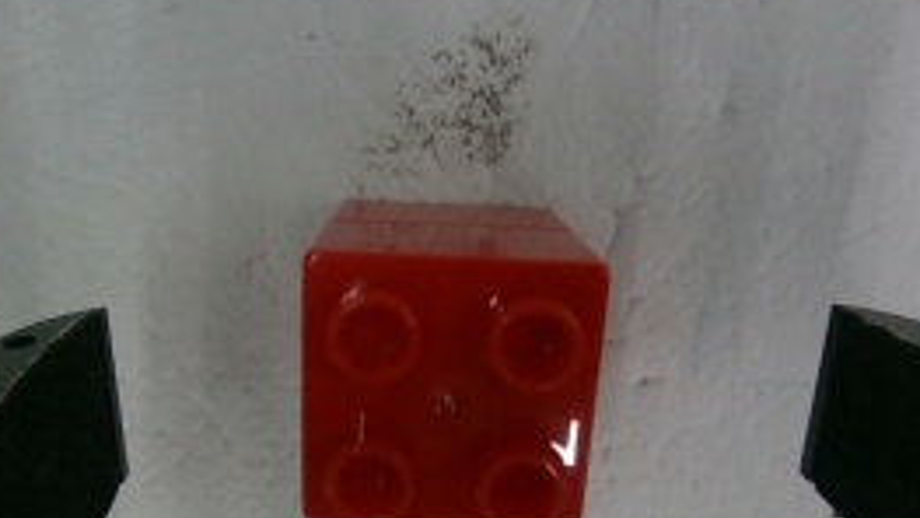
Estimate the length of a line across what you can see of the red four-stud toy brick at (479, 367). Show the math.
Real span ≈ 3.0 cm
Endpoints: (301, 358), (598, 373)
Span in the image = sqrt((598 - 301)^2 + (373 - 358)^2) = 297 px
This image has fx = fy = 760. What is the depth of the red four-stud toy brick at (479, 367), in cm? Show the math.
Depth = focal length * real span / span in the image = 760 * 3.0 / 297 = 7.7 cm
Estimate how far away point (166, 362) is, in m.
0.12
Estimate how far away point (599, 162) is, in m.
0.11
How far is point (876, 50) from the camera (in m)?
0.10
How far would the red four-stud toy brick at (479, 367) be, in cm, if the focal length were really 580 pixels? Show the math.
Depth = focal length * real span / span in the image = 580 * 3.0 / 297 = 5.9 cm
